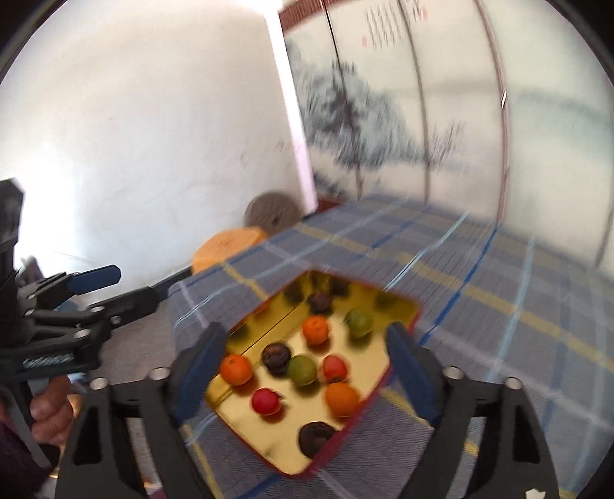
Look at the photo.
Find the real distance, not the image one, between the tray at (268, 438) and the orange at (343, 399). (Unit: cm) Straight line: 9.1 cm.
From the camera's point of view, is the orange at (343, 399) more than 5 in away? Yes
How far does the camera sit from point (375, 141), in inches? 47.8 in.
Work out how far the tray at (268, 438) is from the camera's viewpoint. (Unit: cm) 19.0 cm, roughly.
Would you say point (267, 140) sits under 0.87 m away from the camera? No
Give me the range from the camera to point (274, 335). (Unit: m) 0.317 m, roughly.
